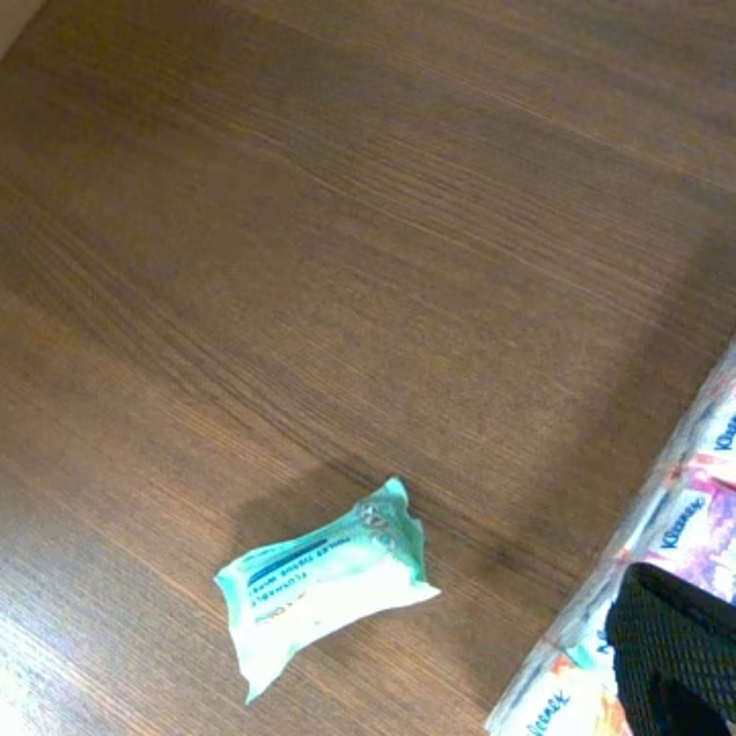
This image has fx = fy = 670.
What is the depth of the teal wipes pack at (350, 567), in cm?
35.2
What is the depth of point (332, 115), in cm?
46.9
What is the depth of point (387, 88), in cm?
46.7
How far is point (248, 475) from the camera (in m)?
0.406
